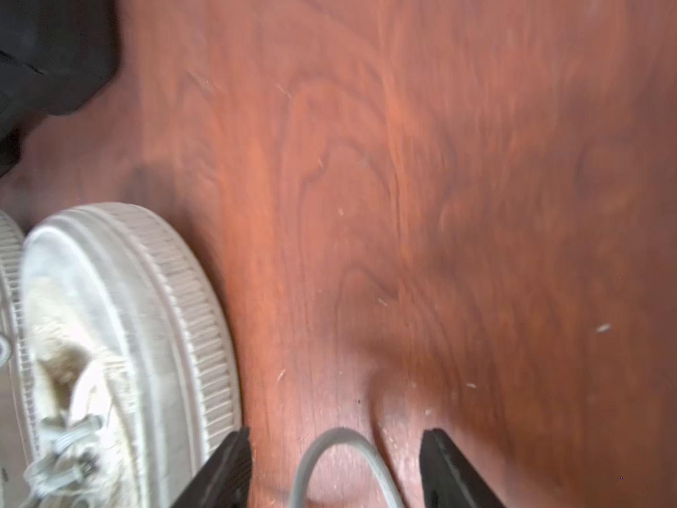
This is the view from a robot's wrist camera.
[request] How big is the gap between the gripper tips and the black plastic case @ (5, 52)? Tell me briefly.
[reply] Close to 225 millimeters.
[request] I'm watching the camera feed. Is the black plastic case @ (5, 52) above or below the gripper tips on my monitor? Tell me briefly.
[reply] In the frame, the black plastic case @ (5, 52) is above the gripper tips.
